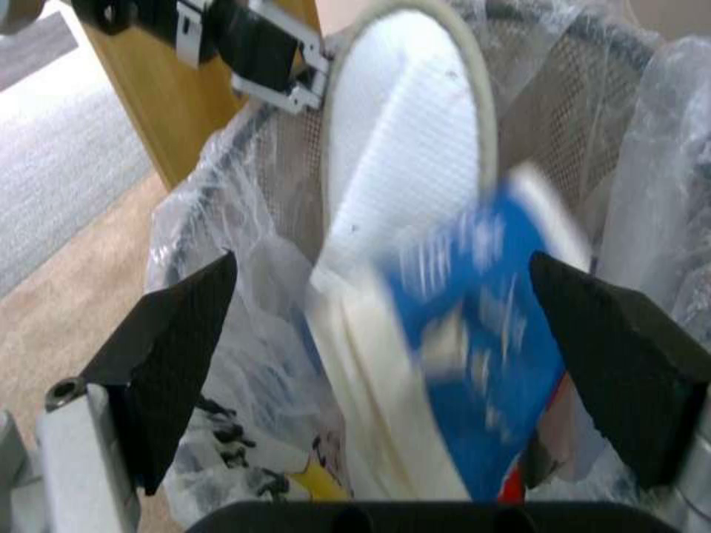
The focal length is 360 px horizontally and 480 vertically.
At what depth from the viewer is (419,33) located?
13.7 cm

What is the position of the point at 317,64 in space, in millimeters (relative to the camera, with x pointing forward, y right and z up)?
(171, -18, 73)

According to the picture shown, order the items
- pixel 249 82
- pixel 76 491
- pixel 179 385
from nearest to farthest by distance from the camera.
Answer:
1. pixel 76 491
2. pixel 179 385
3. pixel 249 82

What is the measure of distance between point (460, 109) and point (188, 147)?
0.473m

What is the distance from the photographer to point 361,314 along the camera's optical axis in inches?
4.58

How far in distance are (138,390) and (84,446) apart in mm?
11

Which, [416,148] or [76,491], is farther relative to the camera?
[416,148]

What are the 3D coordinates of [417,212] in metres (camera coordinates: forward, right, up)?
(0.138, 0.024, 0.016)

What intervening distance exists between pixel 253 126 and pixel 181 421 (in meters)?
0.127

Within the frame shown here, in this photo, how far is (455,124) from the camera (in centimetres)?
13.2

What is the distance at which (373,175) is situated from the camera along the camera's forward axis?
13.9 centimetres

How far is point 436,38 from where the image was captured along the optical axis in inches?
5.26

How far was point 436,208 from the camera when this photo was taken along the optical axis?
0.136m

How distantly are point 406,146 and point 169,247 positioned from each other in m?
0.108

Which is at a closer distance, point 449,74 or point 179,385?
point 179,385

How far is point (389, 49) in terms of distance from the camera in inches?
5.70

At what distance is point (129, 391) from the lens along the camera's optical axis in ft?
0.221

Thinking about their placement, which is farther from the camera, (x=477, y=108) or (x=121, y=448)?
(x=477, y=108)

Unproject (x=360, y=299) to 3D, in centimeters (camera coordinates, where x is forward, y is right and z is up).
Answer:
(11.8, 0.2, -0.8)

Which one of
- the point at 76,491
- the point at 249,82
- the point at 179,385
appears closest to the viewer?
the point at 76,491

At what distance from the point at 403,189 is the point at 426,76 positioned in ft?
0.106

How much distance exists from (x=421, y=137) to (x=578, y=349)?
7.4cm

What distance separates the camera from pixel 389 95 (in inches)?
5.49
